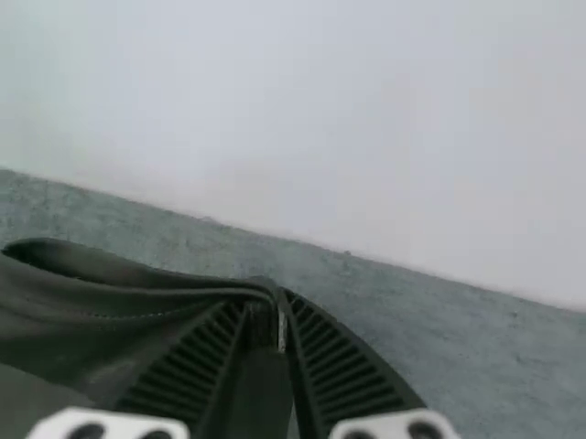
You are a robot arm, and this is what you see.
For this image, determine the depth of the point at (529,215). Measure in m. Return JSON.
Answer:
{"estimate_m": 0.380}
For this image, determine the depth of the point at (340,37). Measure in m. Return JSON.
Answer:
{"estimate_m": 0.266}
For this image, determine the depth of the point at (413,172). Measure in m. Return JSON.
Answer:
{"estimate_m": 0.353}
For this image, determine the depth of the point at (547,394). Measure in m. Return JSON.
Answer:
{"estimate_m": 0.379}
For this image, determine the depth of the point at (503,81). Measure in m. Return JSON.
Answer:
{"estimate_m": 0.285}
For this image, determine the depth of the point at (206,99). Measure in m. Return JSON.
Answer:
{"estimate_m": 0.307}
